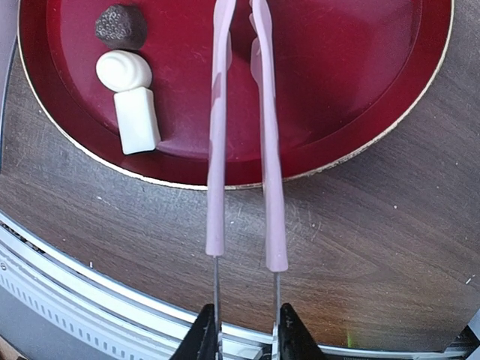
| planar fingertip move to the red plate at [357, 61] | Right by 6.7 cm and up by 9.8 cm |
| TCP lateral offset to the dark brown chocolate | Left by 7.4 cm |
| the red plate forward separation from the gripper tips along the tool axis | 8.8 cm |
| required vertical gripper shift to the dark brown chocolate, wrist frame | Up by 12.0 cm |
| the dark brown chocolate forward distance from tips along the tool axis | 8.1 cm |
